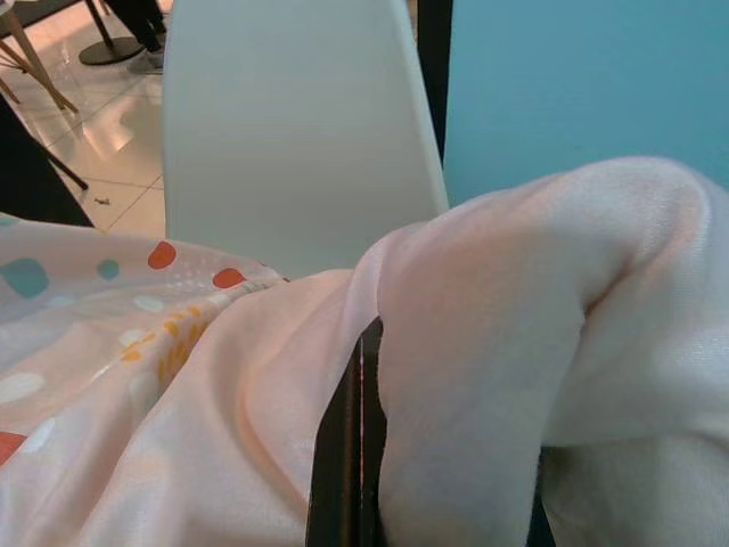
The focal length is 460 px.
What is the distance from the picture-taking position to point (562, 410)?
0.069 meters

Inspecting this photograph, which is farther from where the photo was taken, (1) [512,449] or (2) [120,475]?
(2) [120,475]

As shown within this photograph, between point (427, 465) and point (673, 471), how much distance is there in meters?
0.043

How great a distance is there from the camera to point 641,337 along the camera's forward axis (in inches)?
2.52

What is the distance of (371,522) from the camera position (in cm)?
6.1

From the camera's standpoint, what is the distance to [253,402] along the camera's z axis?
11.1 cm

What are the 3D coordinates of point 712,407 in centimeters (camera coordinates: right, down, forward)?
(4.9, 1.9, 6.4)

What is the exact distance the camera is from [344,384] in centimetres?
7.7

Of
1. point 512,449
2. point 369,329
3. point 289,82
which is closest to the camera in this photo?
point 512,449

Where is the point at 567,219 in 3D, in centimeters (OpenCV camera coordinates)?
(2.8, -0.7, 6.2)

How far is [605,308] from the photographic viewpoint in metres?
0.064

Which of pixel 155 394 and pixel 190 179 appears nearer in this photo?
pixel 155 394

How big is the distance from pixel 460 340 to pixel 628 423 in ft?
0.103

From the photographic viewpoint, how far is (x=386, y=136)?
0.433m

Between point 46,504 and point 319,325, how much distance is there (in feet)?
0.237

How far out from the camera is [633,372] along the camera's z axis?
0.065m

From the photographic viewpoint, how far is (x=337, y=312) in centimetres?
11.4

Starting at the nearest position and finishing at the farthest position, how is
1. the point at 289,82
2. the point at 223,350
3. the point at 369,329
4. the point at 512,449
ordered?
the point at 512,449
the point at 369,329
the point at 223,350
the point at 289,82

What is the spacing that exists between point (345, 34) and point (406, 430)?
0.426 metres

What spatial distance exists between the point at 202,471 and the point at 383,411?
0.179ft

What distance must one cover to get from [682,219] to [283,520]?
0.087 meters

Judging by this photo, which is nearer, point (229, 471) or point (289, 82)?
point (229, 471)

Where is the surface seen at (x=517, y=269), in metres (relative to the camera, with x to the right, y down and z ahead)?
(0.020, 0.000, 0.060)
